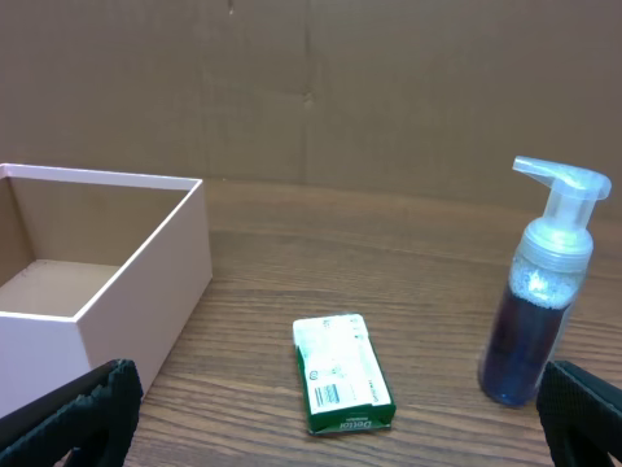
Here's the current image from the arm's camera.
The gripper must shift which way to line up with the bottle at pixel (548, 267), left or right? Right
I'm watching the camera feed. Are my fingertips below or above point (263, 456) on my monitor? Above
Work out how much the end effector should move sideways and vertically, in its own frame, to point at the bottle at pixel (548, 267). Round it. 13cm right and 6cm down
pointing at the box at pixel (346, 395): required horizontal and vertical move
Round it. 1cm right and 14cm down
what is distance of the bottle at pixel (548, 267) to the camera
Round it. 26cm
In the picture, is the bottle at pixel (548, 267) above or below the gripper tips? Above
